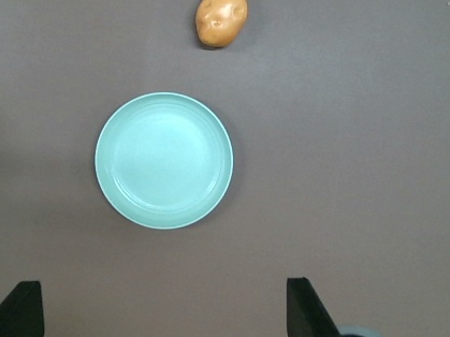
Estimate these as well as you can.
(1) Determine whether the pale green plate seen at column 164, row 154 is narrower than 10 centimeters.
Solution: nope
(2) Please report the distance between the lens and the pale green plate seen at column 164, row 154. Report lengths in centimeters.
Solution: Approximately 60.8 centimeters.
